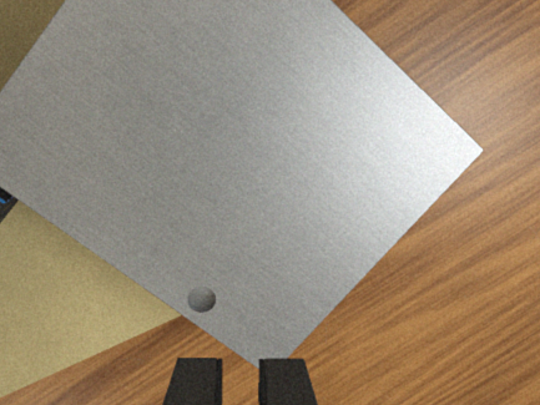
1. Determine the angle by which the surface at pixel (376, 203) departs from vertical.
90 degrees
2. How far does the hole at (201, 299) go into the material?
6 millimeters
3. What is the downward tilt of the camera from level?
73 degrees
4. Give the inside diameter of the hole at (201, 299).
15 millimeters
